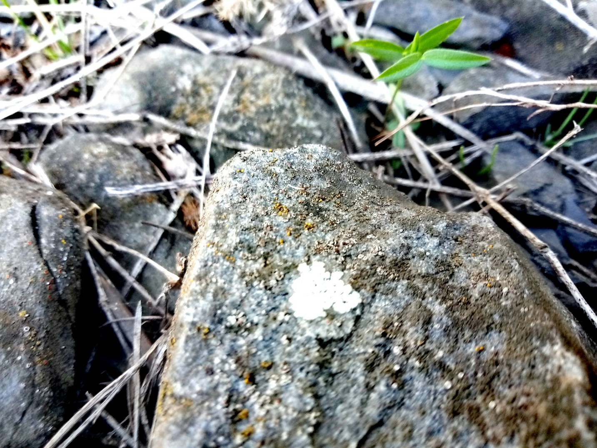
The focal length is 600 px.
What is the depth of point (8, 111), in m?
0.209
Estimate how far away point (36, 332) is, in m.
0.162
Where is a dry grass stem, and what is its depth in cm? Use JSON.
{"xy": [138, 256], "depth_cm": 19.0}
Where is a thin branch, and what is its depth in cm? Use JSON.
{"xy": [331, 89], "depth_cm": 22.5}
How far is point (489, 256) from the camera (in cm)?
15.0
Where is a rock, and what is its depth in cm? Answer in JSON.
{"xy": [243, 106], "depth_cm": 21.4}
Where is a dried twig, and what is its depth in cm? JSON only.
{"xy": [211, 136], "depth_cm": 20.6}
